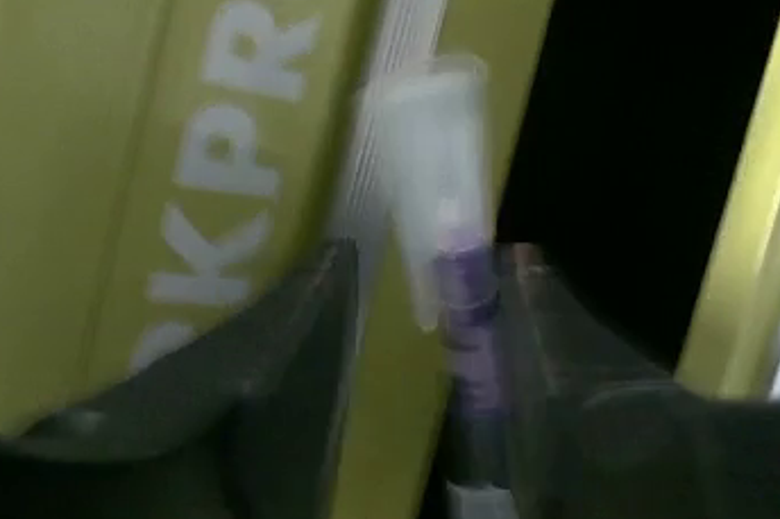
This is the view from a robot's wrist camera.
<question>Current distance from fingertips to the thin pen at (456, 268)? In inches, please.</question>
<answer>approx 0.3 in</answer>
